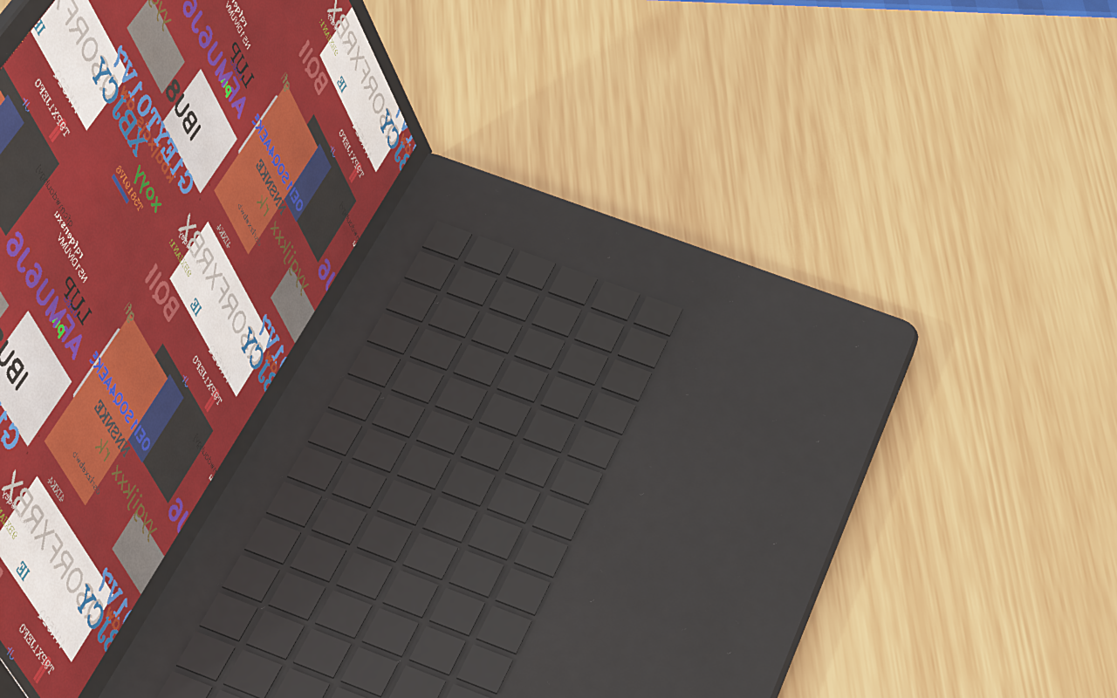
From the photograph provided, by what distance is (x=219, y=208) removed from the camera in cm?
99.0

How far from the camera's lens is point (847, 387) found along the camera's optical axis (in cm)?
106.2

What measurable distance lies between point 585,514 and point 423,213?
6.59 inches

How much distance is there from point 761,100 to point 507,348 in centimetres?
20.3

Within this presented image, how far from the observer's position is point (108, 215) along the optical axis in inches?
36.70

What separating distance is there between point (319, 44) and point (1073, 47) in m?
0.384

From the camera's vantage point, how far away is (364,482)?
1.005m

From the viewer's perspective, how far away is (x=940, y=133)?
3.869ft

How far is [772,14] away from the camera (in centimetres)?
121.9

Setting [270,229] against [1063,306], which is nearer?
[270,229]

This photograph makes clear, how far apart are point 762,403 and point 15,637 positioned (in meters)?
0.322

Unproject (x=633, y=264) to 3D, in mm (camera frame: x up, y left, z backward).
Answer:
(36, -31, -1093)

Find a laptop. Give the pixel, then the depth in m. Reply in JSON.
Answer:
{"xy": [380, 393], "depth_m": 1.035}

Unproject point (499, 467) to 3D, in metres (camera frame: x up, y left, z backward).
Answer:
(-0.046, 0.023, -1.017)

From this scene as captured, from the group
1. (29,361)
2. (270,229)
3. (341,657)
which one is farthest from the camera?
(270,229)

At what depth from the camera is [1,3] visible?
1172 mm

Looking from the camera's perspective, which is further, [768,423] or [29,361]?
[768,423]

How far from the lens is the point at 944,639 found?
1001 millimetres
